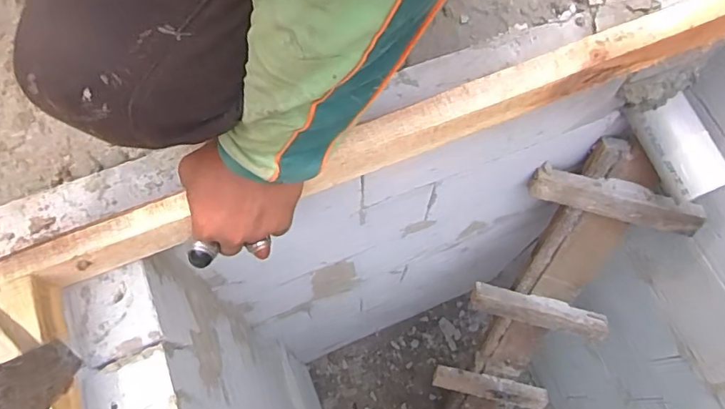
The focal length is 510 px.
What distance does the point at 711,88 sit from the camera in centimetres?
78.0

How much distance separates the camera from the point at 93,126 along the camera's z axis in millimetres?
348

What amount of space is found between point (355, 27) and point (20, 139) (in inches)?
18.92

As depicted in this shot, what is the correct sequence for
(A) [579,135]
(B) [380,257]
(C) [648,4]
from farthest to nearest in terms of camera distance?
(B) [380,257] → (A) [579,135] → (C) [648,4]

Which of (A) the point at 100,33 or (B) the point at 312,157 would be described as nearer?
(A) the point at 100,33

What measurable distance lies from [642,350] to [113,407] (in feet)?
3.861

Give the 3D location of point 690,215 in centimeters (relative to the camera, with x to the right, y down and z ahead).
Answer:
(58.2, 1.9, 88.1)

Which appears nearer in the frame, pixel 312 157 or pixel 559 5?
pixel 312 157

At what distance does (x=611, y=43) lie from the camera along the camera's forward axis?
0.540 meters

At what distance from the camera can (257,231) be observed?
1.518ft

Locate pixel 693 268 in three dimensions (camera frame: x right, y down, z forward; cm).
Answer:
(63.6, 12.2, 95.7)

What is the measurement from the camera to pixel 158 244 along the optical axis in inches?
19.50

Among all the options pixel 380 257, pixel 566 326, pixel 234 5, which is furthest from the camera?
pixel 566 326

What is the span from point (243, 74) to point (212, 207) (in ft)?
0.437

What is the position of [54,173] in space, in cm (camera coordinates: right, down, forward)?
(-32.2, -3.3, 55.4)

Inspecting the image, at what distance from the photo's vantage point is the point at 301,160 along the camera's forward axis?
0.420 meters

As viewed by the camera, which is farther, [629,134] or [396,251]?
[396,251]

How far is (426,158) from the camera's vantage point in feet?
2.134

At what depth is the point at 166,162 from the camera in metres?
0.548

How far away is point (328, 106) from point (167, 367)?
0.966 ft

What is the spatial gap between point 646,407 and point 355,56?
1.378 meters

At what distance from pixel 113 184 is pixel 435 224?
1.871 feet

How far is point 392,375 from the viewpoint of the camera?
1.907 m
